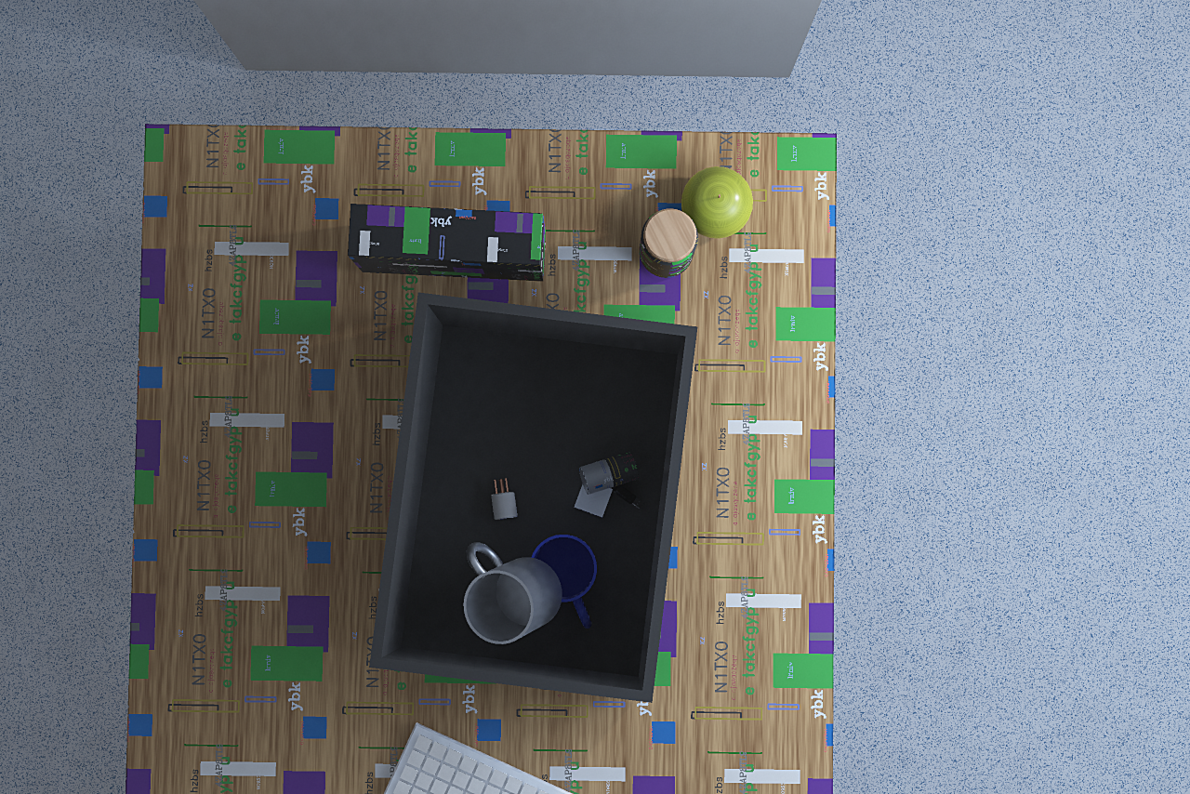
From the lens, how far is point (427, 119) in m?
3.147

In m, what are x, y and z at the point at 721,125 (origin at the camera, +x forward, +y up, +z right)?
(3.146, 0.417, 0.195)

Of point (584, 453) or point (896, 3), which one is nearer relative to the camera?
point (584, 453)

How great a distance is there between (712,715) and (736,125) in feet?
3.643

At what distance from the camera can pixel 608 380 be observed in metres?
2.390

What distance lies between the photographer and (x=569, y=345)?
7.851ft

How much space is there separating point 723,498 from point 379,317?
45.5 cm

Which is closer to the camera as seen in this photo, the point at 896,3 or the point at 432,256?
the point at 432,256

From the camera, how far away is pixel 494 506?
7.706 ft

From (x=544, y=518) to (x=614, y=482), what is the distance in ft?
0.354

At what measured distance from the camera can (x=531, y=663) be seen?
2.366 metres

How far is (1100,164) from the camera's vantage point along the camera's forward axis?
3141 millimetres

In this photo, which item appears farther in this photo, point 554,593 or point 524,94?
point 524,94

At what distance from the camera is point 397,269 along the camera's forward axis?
2.356m

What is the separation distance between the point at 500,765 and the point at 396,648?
18.4cm

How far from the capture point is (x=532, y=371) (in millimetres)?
2391

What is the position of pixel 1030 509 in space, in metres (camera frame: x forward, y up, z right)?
(3.105, -0.170, 0.661)
